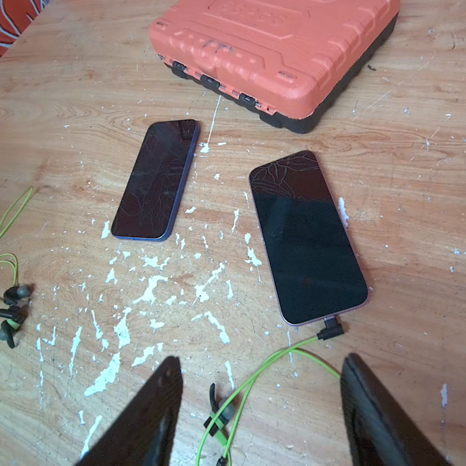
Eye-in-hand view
fingertips to the phone at pixel [319, 280]:
13.8 centimetres.
TCP lateral offset to the ribbed orange plastic case at pixel [272, 37]:
0.8 centimetres right.
the ribbed orange plastic case at pixel [272, 37] vertical misalignment, end effector frame:
11.1 centimetres up.
fingertip plane to the ribbed orange plastic case at pixel [272, 37]:
28.2 centimetres.
